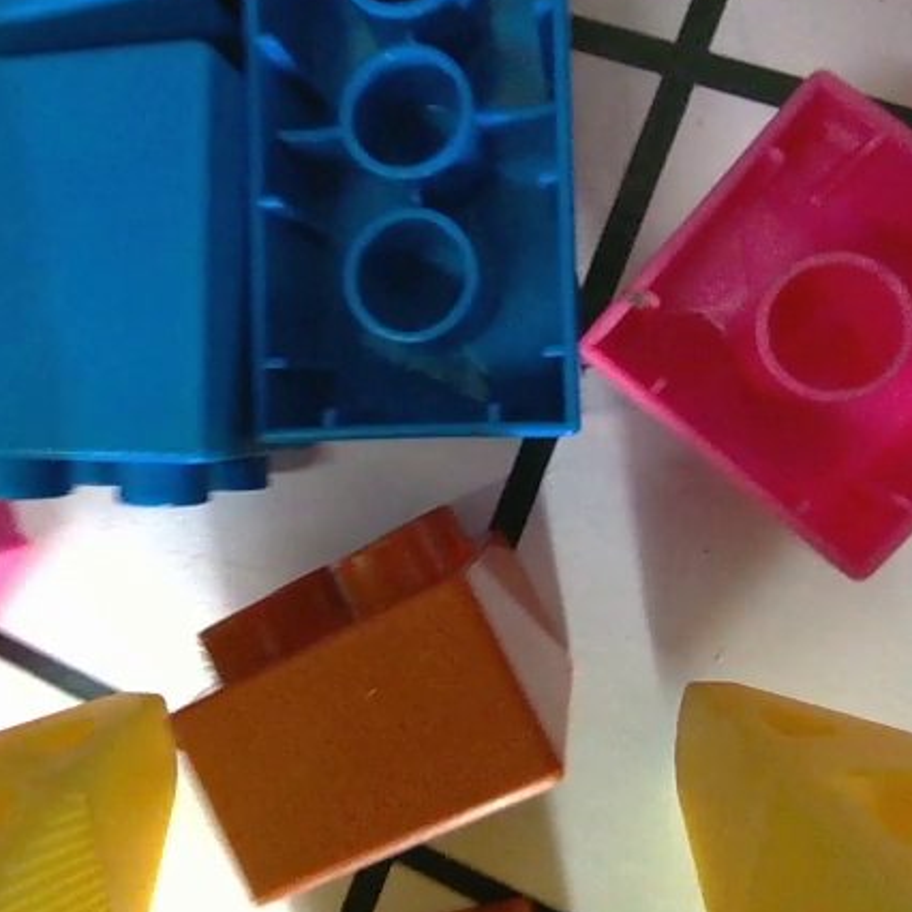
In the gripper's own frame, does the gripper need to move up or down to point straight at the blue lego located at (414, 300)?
up
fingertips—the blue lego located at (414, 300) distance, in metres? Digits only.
0.047
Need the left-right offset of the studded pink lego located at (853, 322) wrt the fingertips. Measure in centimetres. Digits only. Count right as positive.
3.8
